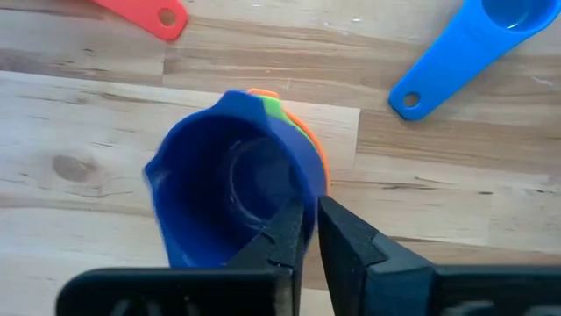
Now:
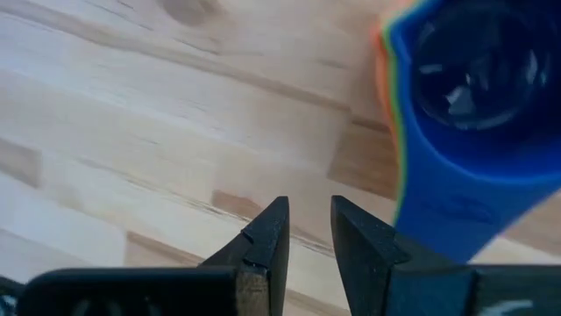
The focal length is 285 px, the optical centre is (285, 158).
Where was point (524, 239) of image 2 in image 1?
hidden
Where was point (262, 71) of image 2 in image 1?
[135, 203]
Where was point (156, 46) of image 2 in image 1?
[52, 200]
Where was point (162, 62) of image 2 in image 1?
[58, 211]
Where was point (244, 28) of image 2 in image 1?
[117, 176]
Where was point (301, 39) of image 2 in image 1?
hidden
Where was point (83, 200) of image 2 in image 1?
out of view
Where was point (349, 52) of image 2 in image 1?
hidden
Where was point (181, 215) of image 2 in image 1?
out of view
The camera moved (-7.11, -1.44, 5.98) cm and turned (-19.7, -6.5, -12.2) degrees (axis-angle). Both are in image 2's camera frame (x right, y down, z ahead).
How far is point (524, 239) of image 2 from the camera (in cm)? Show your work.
Same point in image 1: hidden, so can't triangulate
Estimated depth ≈ 16.3 cm
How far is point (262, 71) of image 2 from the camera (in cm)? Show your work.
Same point in image 1: (135, 203)
Lens distortion: small
Corrected for the turn = (135, 203) rotated by (19.7, 6.5, 12.2) degrees = (176, 76)
Shift in x = 176 - 262 = -86 px
Pixels from centre = 176 - 285 = -109 px
Depth = (focal length · move right - pixels from centre · move ahead) / shift = (285 · (-7.11) - (-109) · 5.98) / (-86) = (-2026.35 - (-651.82)) / (-86) = -1374.53 / (-86) = 16.0 cm
